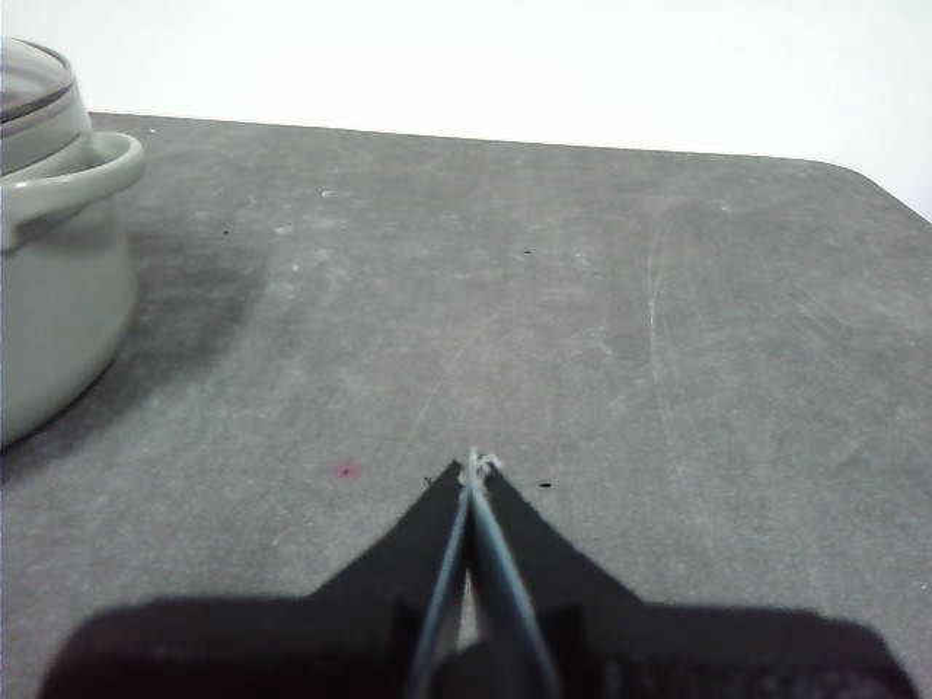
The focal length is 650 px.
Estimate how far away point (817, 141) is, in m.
0.698
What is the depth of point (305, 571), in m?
0.249
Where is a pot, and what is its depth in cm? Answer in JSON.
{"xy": [51, 262], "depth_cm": 26.0}
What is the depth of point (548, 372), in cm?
36.7
